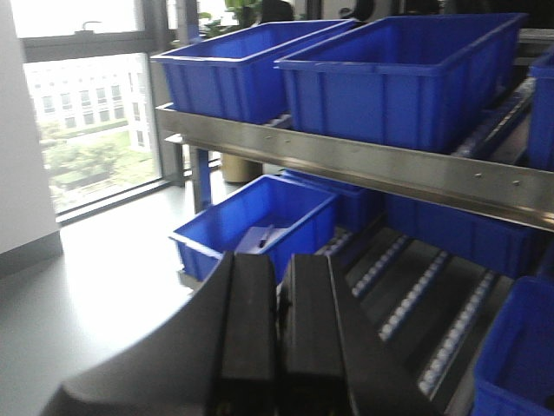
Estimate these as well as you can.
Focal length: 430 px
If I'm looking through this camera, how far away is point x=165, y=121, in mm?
1229 millimeters.
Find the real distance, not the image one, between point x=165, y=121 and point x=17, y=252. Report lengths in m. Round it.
1.04 meters.
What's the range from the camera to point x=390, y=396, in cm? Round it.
7 centimeters.
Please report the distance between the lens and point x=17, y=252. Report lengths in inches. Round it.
70 inches.
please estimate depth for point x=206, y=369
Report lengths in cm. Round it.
7 centimeters.
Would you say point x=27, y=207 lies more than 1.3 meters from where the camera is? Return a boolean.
True
